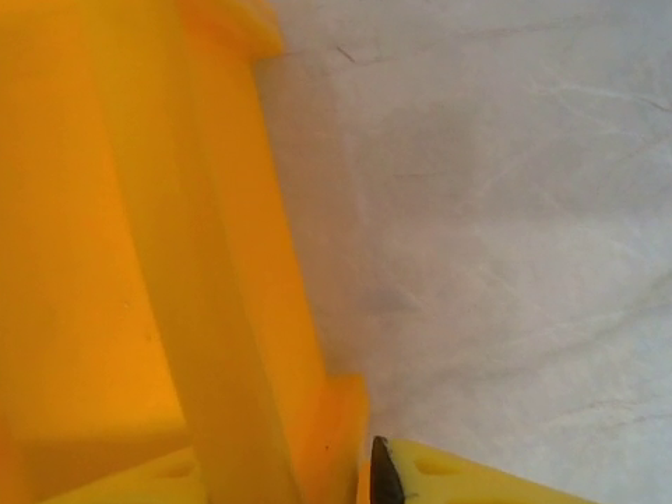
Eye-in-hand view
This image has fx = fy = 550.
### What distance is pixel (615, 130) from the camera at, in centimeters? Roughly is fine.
13 centimeters

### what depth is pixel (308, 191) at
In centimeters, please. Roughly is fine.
14 centimeters

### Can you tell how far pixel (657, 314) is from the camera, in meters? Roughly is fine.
0.13 meters

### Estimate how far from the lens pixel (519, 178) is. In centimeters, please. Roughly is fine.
13 centimeters

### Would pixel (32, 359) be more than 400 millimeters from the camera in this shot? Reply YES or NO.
NO

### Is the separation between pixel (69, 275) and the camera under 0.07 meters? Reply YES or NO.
NO

